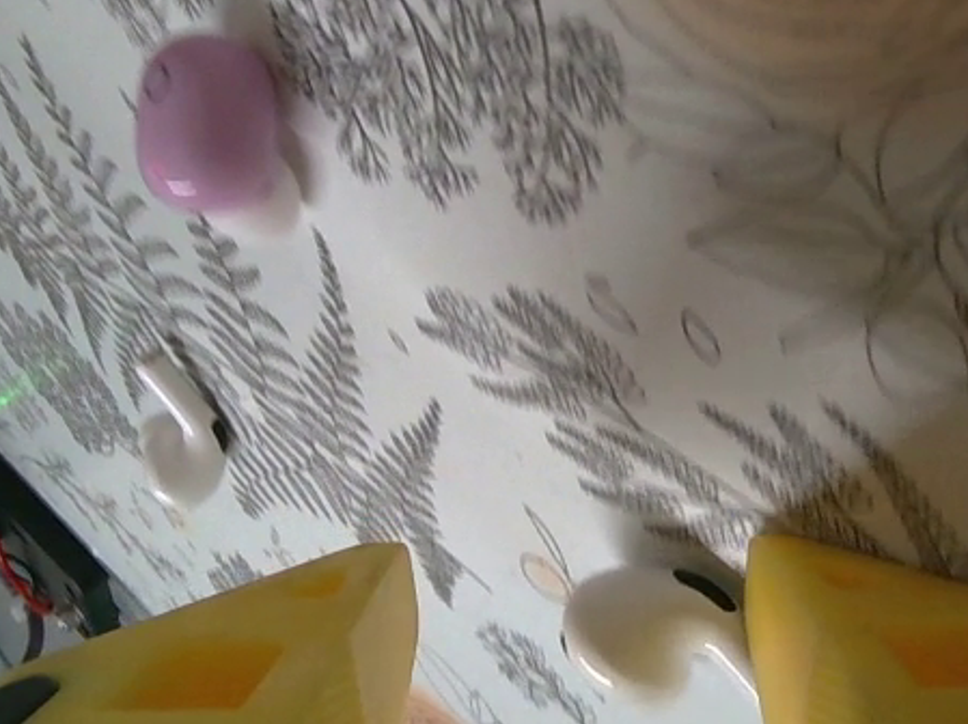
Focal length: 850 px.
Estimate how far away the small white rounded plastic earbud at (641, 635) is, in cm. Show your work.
True span ≈ 2.1 cm
Endpoints: (563, 635), (744, 635)
Span in pixels = 744 - 563 = 181 px
Distance from the camera = focal length × true span / span in pixels = 850 × 2.1 / 181 = 9.9 cm
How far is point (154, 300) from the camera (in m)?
0.16
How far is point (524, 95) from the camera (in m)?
0.08
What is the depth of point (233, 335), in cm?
14.6
